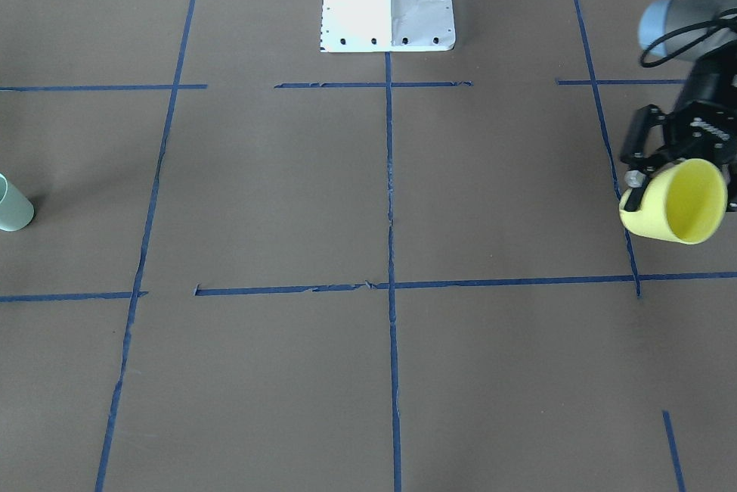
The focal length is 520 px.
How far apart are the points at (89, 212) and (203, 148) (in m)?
0.21
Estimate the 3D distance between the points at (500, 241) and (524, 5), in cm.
54.3
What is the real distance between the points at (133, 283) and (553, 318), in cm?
66.2
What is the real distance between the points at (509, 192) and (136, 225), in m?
0.63
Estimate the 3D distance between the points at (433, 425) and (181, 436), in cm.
35.4
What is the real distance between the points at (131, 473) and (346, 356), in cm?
32.3
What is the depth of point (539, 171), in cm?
93.2
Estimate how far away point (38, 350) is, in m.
0.78
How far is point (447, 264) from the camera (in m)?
0.85
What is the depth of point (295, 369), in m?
0.78
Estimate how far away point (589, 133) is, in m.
0.97
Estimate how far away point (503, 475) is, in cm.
72.8
